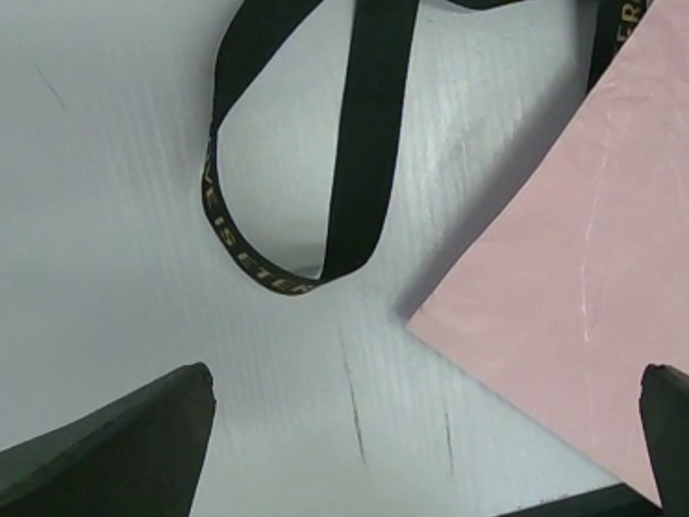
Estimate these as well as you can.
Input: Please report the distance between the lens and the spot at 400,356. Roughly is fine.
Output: That's 0.31 metres.
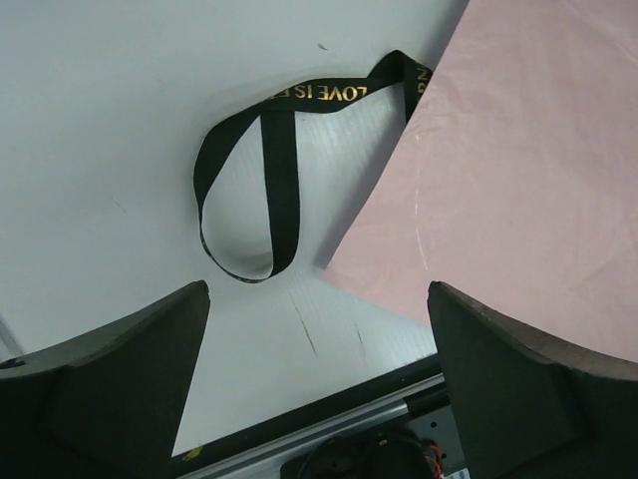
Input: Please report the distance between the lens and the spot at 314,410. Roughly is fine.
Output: That's 0.34 metres.
